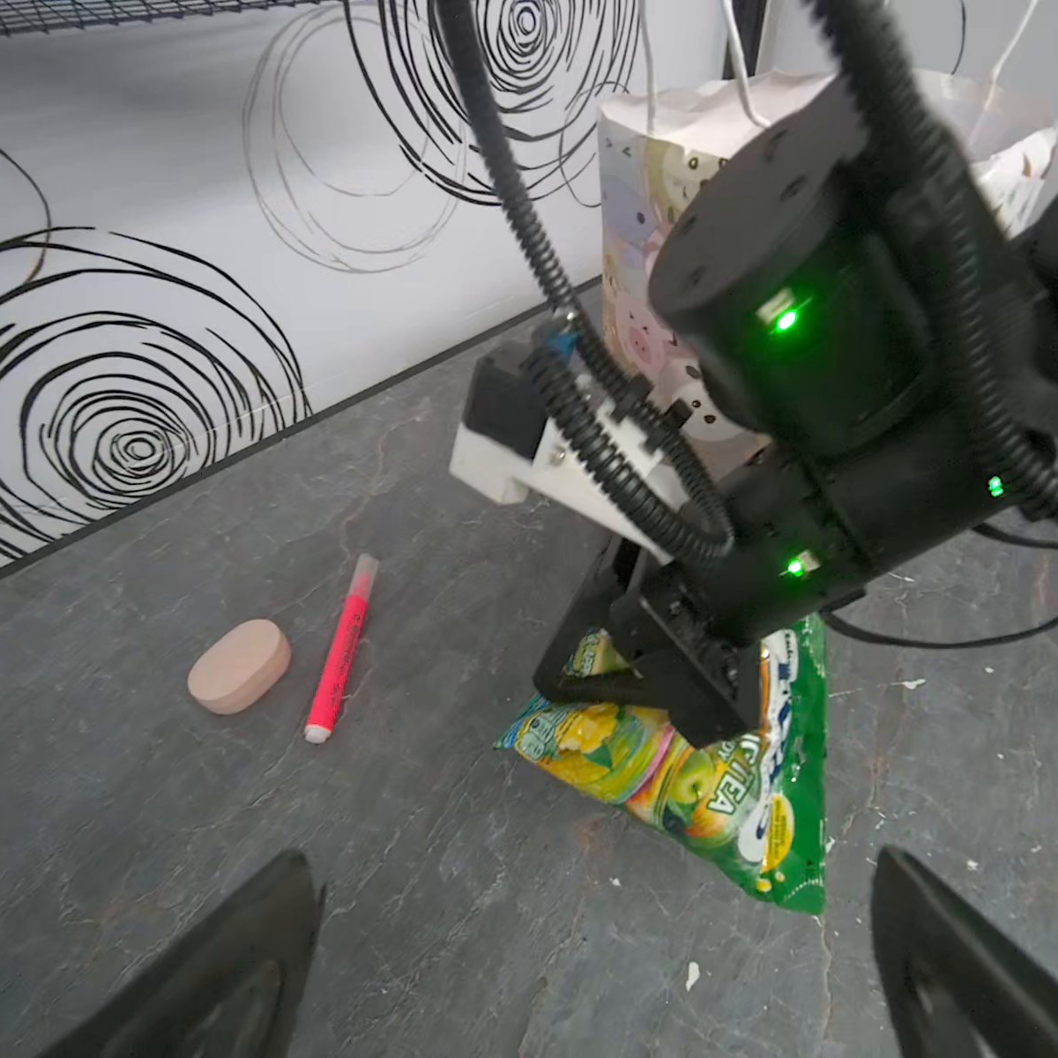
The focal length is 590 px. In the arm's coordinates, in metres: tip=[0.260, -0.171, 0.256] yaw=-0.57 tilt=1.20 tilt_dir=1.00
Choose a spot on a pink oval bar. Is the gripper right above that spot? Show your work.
Pink oval bar: at (240, 665)
Where the gripper would land: (596, 1025)
Offset right in the picture: about -0.227 m
Offset up in the picture: about 0.168 m
Picture right, in the arm's axes = (cos(yaw), sin(yaw)) = (cos(-0.57), sin(-0.57)) = (0.842, -0.540)
Picture up, in the arm's axes = (-sin(yaw), cos(yaw)) = (0.540, 0.842)
Move = offset right * picture right + offset up * picture up = -0.227 * (0.842, -0.540) + 0.168 * (0.540, 0.842) = (-0.100, 0.264) m
New position = tip + move = (0.260, -0.171) + (-0.100, 0.264) = (0.160, 0.093) m
Distance to move = sqrt((-0.100)^2 + 0.264^2) = 0.282 m
Lined up (within 0.02 m)? 0.282 >= 0.02, so no
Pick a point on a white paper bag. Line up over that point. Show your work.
White paper bag: at (633, 257)
Where the gripper would land: (596, 1025)
Offset right in the picture: about 0.022 m
Offset up in the picture: about 0.311 m
Picture right, in the arm's axes = (cos(yaw), sin(yaw)) = (cos(-0.57), sin(-0.57)) = (0.842, -0.540)
Picture up, in the arm's axes = (-sin(yaw), cos(yaw)) = (0.540, 0.842)
Move = offset right * picture right + offset up * picture up = 0.022 * (0.842, -0.540) + 0.311 * (0.540, 0.842) = (0.186, 0.250) m
New position = tip + move = (0.260, -0.171) + (0.186, 0.250) = (0.446, 0.079) m
Distance to move = sqrt(0.186^2 + 0.250^2) = 0.312 m
Lined up to begin with (within 0.02 m)? 0.312 >= 0.02, so no
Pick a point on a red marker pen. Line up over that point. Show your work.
Red marker pen: at (340, 650)
Where the gripper would land: (596, 1025)
Offset right in the picture: about -0.171 m
Offset up in the picture: about 0.186 m
Picture right, in the arm's axes = (cos(yaw), sin(yaw)) = (cos(-0.57), sin(-0.57)) = (0.842, -0.540)
Picture up, in the arm's axes = (-sin(yaw), cos(yaw)) = (0.540, 0.842)
Move = offset right * picture right + offset up * picture up = -0.171 * (0.842, -0.540) + 0.186 * (0.540, 0.842) = (-0.044, 0.249) m
New position = tip + move = (0.260, -0.171) + (-0.044, 0.249) = (0.216, 0.078) m
Distance to move = sqrt((-0.044)^2 + 0.249^2) = 0.253 m
Lined up to begin with (within 0.02 m)? 0.253 >= 0.02, so no
